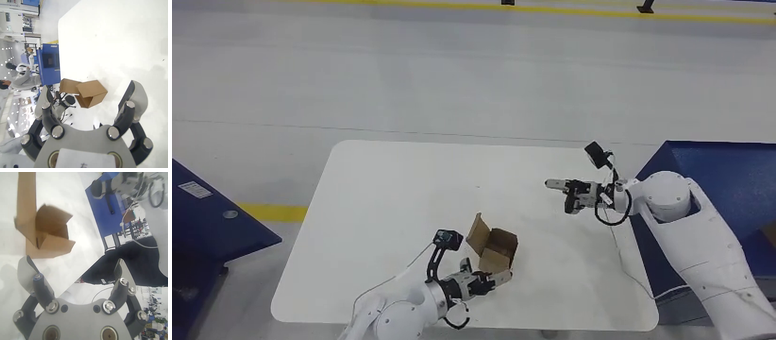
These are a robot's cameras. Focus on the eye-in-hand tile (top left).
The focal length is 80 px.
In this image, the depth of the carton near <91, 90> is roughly 0.299 meters.
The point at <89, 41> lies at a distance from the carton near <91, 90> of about 0.238 meters.
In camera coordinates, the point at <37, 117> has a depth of 0.077 meters.
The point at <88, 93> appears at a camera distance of 0.286 meters.
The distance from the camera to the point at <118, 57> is 0.260 meters.
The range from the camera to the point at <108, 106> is 0.338 meters.
